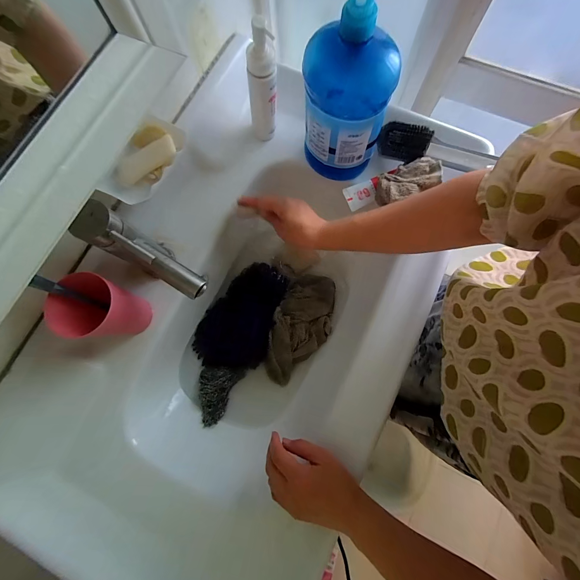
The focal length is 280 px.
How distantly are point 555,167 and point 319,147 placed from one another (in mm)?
297

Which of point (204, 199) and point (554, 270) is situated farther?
point (204, 199)

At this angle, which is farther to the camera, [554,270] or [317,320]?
[317,320]

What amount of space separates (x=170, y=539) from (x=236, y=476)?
4.51 inches

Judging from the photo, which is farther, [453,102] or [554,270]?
[453,102]

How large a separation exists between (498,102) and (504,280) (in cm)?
38.9

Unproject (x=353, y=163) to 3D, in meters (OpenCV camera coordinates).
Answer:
(0.098, -0.196, 0.428)

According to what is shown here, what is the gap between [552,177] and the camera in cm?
19.6

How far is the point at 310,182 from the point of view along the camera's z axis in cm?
49.4

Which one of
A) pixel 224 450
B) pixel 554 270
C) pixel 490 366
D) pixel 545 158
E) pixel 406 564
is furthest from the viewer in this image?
pixel 224 450

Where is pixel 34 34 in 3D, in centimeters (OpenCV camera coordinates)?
(-34.8, -34.9, 37.6)

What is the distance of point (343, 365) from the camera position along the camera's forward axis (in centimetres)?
46.0

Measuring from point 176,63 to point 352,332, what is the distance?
1.401 ft

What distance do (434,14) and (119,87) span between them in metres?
0.512

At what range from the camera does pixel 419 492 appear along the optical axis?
2.646 ft

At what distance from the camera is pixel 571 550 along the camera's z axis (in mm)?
176

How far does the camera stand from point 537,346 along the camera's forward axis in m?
0.214

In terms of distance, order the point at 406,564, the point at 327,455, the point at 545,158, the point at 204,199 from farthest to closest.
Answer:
the point at 204,199, the point at 327,455, the point at 406,564, the point at 545,158

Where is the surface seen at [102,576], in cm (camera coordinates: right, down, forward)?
(-22.9, 35.0, 33.7)

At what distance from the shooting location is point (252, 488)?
41.7cm

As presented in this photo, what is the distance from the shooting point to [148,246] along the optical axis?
1.134 feet

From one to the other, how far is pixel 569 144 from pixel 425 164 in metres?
0.273

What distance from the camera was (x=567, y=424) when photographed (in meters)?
0.184
